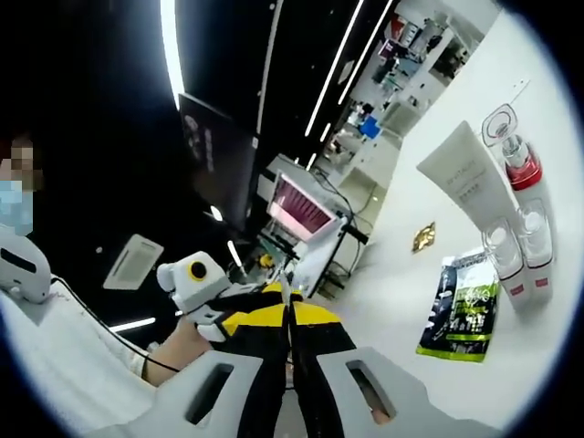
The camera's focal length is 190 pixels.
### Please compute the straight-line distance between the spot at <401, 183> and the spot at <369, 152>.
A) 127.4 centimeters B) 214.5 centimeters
B) 214.5 centimeters

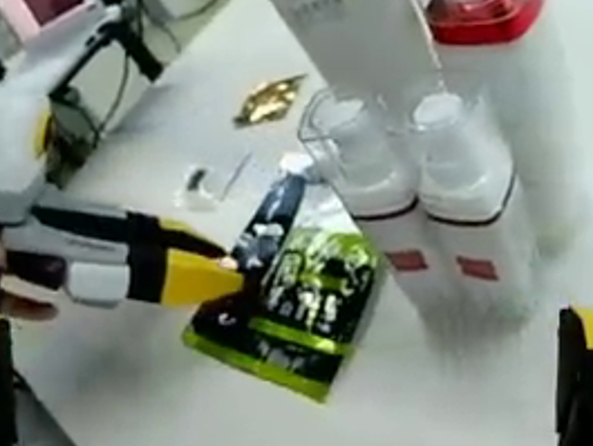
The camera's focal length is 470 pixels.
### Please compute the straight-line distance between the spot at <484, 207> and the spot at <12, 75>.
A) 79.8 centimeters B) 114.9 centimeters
A) 79.8 centimeters

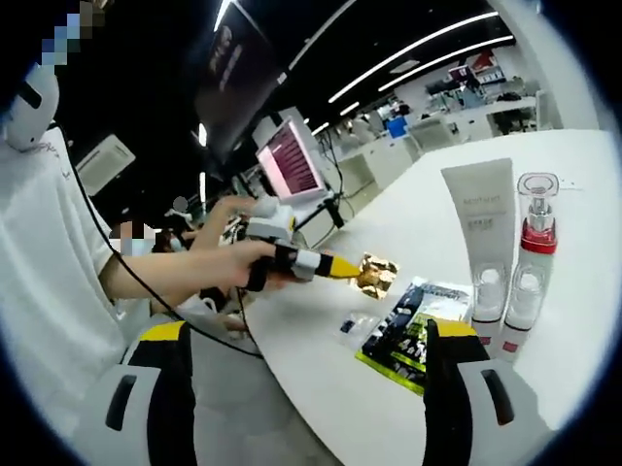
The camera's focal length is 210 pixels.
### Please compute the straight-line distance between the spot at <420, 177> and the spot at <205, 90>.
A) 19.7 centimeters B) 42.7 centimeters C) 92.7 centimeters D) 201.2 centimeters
C) 92.7 centimeters

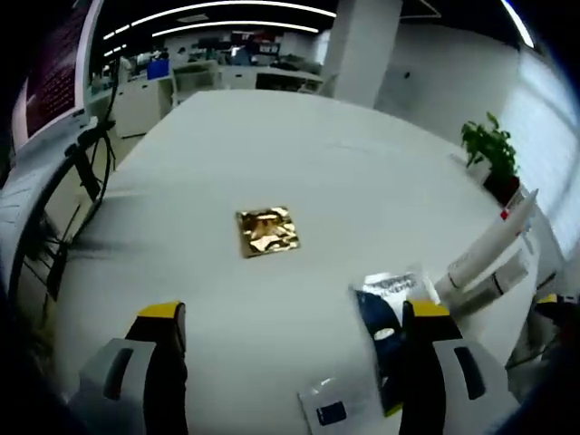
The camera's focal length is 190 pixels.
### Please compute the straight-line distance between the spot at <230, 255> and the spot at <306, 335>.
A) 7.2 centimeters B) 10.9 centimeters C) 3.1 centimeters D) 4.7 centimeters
B) 10.9 centimeters

